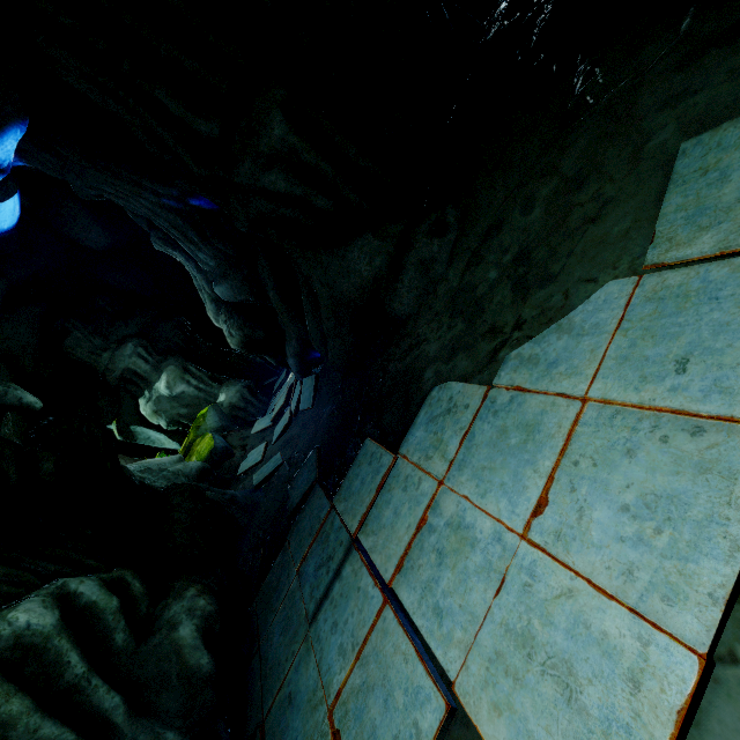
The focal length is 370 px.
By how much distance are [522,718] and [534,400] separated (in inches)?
59.8

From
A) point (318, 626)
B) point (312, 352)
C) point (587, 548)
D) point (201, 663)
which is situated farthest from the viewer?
point (312, 352)

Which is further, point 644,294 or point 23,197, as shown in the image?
point 23,197

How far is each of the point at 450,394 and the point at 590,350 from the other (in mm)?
1209

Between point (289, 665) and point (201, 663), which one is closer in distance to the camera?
point (201, 663)

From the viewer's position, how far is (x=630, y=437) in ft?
5.60

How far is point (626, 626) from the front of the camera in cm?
135

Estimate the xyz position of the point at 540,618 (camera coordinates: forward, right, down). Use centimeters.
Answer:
(162, 75, 109)

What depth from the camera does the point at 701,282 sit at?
1763mm

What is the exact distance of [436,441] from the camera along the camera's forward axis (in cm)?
295

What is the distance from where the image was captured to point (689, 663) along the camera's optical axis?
3.84 feet

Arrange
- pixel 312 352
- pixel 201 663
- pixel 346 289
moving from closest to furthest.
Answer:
1. pixel 201 663
2. pixel 346 289
3. pixel 312 352

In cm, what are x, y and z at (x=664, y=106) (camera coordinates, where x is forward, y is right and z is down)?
(242, 193, -172)

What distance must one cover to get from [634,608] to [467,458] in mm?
1260

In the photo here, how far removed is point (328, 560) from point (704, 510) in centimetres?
297

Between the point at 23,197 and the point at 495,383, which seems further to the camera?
the point at 23,197

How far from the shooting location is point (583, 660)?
1410 millimetres

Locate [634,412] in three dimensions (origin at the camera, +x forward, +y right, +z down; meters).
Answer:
(1.75, 1.25, 0.20)

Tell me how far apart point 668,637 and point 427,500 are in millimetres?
1546

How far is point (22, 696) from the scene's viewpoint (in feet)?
7.09

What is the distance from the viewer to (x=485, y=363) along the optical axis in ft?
9.59

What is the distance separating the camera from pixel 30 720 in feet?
7.02

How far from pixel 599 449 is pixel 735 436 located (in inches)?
20.1
